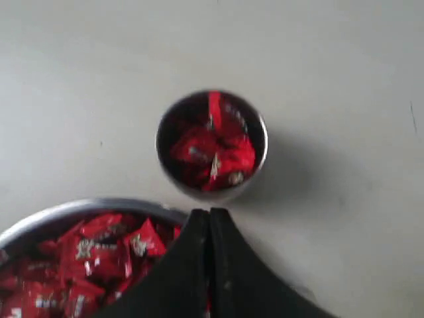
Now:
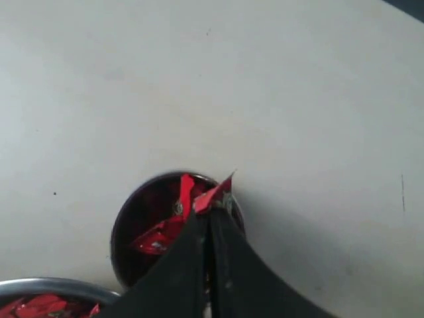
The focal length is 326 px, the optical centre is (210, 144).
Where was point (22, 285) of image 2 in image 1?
[84, 204]
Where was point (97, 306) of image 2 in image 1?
[148, 219]
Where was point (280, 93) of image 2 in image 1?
[291, 41]
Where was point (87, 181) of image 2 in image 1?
[128, 129]
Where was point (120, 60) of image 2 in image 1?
[148, 27]
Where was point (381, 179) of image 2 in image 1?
[392, 106]
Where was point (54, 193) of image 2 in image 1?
[102, 142]
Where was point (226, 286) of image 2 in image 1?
on the gripper
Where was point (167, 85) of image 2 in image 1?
[190, 44]
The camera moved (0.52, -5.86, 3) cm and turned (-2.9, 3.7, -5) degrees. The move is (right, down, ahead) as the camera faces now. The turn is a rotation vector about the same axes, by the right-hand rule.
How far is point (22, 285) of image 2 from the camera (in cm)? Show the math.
In image 1: (84, 204)
Lens distortion: small
With the camera's turn undone = (84, 204) rotated by (2.9, -3.7, 5) degrees = (56, 176)
Shift in y = 176 - 285 = -109 px
Pixels from centre = 176 - 144 = 32 px
Depth = (focal length · move down - pixels from centre · move ahead) / shift = (326 · (-5.86) - 32 · 3) / (-109) = (-1910.36 - 96) / (-109) = -2006.36 / (-109) = 18.4 cm
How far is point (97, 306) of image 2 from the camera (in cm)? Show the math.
In image 1: (148, 219)
Lens distortion: small
With the camera's turn undone = (148, 219) rotated by (2.9, -3.7, 5) degrees = (121, 196)
Shift in y = 196 - 306 = -110 px
Pixels from centre = 196 - 144 = 52 px
Depth = (focal length · move down - pixels from centre · move ahead) / shift = (326 · (-5.86) - 52 · 3) / (-110) = (-1910.36 - 156) / (-110) = -2066.36 / (-110) = 18.8 cm
